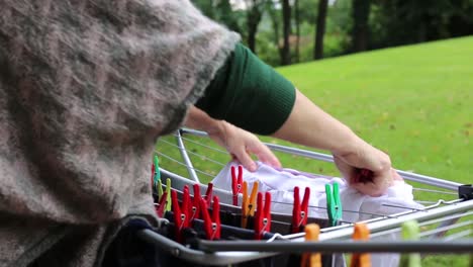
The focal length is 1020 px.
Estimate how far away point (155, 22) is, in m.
1.134
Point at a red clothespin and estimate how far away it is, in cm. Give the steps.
Pixel: (181, 211)
Edges: (180, 241), (184, 186)
Apparent span = √((184 − 180)² + (241 − 186)²) = 55 px
True span ≈ 7.2 cm
Distance = focal length × true span ÷ apparent span = 1020 × 7.2 ÷ 55 = 133.5 cm
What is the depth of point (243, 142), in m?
1.743
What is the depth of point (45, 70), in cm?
111.8
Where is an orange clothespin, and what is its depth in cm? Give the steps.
Pixel: (248, 203)
Edges: (244, 228), (253, 183)
Apparent span = √((253 − 244)² + (228 − 183)²) = 46 px
True span ≈ 6.5 cm
Distance = focal length × true span ÷ apparent span = 1020 × 6.5 ÷ 46 = 144.1 cm
